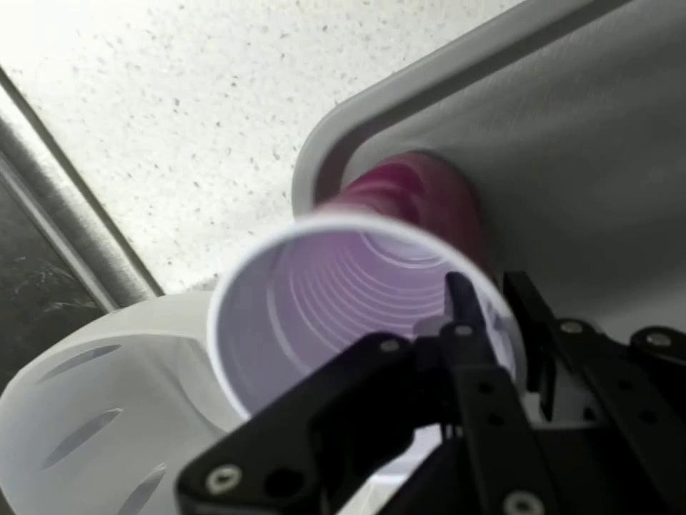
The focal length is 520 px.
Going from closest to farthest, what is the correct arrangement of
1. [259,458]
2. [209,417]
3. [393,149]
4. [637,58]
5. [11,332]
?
[259,458] → [637,58] → [393,149] → [209,417] → [11,332]

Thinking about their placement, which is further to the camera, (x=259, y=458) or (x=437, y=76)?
(x=437, y=76)

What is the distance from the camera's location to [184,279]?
0.309 m

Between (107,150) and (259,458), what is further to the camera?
(107,150)

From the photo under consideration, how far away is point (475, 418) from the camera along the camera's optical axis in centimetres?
8.6

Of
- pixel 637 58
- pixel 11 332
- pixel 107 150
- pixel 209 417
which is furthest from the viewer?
pixel 11 332

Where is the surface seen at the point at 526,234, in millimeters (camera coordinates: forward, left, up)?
(246, -89, 11)

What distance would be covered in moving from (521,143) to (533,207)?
3.2 centimetres

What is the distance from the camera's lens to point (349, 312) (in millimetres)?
220

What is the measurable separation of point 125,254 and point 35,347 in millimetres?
327

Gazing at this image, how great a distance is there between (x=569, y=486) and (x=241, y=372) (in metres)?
0.114

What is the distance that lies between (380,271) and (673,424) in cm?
16.9

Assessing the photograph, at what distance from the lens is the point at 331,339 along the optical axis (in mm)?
207

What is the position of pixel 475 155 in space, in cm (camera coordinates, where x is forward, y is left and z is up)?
(23.3, -6.1, 4.7)

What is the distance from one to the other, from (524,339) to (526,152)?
0.399 ft

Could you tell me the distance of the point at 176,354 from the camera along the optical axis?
1.094 ft

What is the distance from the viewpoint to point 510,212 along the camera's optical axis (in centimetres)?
24.3

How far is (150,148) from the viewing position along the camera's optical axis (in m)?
0.273

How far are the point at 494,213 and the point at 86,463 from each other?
264mm

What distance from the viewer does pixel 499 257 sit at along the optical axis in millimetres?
255

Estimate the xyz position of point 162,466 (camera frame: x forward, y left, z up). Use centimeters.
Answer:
(33.9, 11.1, -13.0)

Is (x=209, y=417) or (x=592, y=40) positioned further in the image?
(x=209, y=417)

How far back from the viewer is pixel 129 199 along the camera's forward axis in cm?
29.1
